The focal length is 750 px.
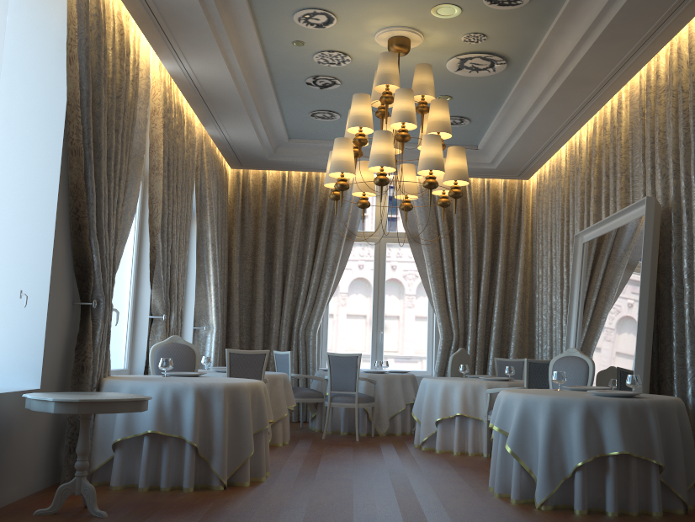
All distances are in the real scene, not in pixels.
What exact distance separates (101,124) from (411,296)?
530 inches

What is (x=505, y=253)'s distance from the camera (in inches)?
479

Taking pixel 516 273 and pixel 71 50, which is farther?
pixel 516 273

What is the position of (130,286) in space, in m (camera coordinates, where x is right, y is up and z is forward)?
(-2.44, -0.29, 8.51)

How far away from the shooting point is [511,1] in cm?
668

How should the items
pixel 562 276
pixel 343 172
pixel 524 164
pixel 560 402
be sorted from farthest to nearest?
pixel 524 164 > pixel 562 276 > pixel 343 172 > pixel 560 402

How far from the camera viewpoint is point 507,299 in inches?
485

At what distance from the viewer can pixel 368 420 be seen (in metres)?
10.4

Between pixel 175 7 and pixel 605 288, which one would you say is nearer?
pixel 175 7

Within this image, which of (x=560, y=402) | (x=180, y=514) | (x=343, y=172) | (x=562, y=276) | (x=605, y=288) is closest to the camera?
(x=180, y=514)

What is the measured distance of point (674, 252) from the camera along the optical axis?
22.2ft

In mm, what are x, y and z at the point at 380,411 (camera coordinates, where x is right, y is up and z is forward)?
(458, -2061, 10262)

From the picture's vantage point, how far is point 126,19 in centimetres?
709

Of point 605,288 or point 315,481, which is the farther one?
point 605,288

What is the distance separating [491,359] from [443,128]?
570cm

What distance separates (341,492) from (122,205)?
330 centimetres

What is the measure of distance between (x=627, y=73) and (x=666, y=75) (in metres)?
0.45

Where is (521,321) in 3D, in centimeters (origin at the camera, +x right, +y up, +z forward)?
(281, -97, 1198)

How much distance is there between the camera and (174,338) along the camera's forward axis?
308 inches

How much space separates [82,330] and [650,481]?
15.1ft

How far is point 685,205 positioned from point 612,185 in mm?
1890

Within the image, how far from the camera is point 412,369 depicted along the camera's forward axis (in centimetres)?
1878

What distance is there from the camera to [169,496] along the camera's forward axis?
18.5 ft
